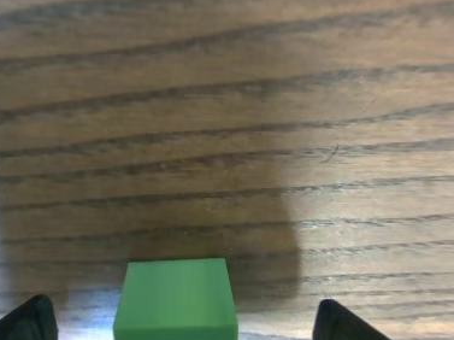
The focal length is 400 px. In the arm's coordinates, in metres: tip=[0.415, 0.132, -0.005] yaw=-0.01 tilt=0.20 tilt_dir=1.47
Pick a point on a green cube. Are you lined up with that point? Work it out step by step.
Green cube: pixel (175, 317)
Spot straight below the gripper: (183, 319)
Offset right in the image ≈ -0.002 m
Offset up in the image ≈ 0.009 m
Image right, in the arm's axes = (cos(yaw), sin(yaw)) = (cos(-0.01), sin(-0.01)) = (1.000, -0.010)
Image up, in the arm's axes = (-sin(yaw), cos(yaw)) = (0.010, 1.000)
Move = offset right · image right + offset up · image up = -0.002 · (1.000, -0.010) + 0.009 · (0.010, 1.000) = (-0.002, 0.009) m
New position = tip + move = (0.415, 0.132) + (-0.002, 0.009) = (0.413, 0.141) m
Distance to move = √((-0.002)² + 0.009²) = 0.009 m
Lined up (within 0.02 m)? 0.009 < 0.02, so yes
